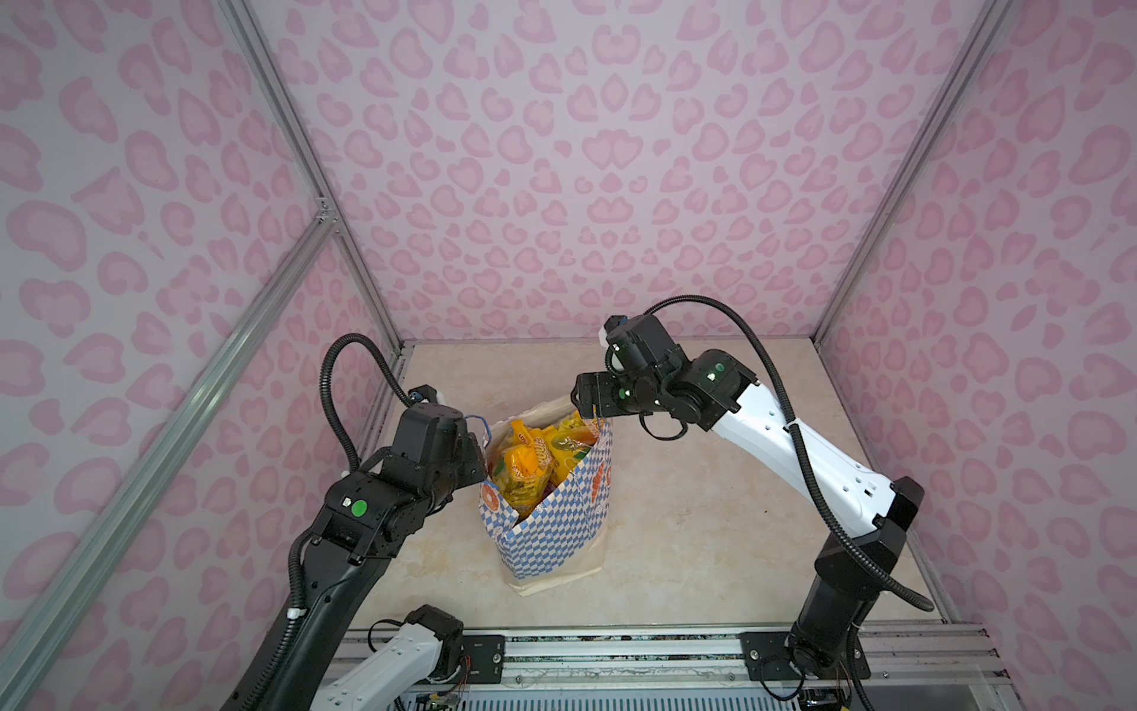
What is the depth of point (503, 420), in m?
0.746
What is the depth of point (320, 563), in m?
0.408
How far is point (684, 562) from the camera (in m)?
0.856
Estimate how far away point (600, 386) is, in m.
0.626
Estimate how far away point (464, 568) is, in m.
0.847
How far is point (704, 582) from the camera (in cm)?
83.4
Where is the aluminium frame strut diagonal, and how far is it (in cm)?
(264, 296), 75.0 cm
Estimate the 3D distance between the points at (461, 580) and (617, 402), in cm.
49.0
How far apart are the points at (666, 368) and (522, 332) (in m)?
0.776
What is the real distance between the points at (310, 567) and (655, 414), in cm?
80.3
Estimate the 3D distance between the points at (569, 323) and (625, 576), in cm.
66.1
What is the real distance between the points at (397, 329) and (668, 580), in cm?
93.4
